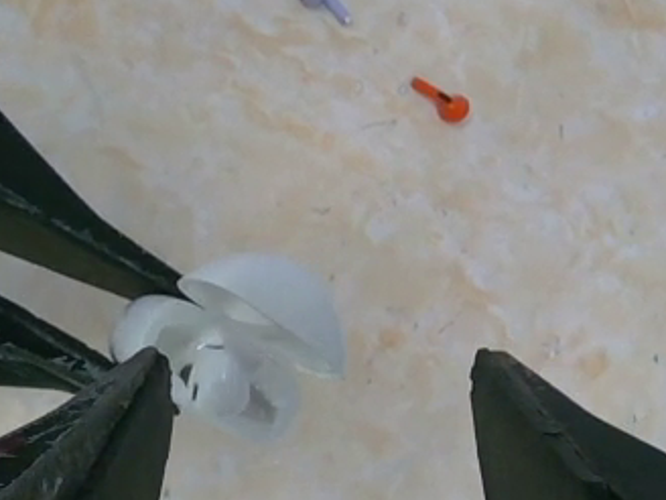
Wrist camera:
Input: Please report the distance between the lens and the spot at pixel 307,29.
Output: 40.7 cm
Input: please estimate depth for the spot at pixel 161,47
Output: 38.8 cm
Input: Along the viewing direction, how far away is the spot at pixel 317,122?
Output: 40.0 cm
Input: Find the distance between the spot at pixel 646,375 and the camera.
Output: 42.0 cm
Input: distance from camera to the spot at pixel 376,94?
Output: 41.0 cm
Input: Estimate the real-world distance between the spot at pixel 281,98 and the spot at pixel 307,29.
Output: 4.0 cm
